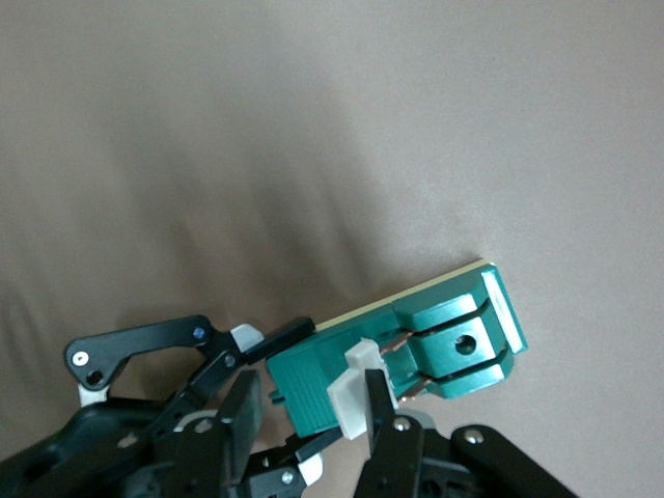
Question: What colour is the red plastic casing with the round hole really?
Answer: Green

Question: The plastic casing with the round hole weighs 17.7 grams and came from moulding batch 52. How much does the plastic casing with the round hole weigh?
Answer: The plastic casing weighs 17.7 grams.

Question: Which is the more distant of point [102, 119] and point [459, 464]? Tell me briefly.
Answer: The more distant is point [102, 119].

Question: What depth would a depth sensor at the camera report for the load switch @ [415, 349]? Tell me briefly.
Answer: The load switch @ [415, 349] sits about 17.7 cm away.

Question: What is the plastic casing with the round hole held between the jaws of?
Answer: Gripper

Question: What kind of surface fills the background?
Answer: The background is a plain, smooth greyish-beige surface.

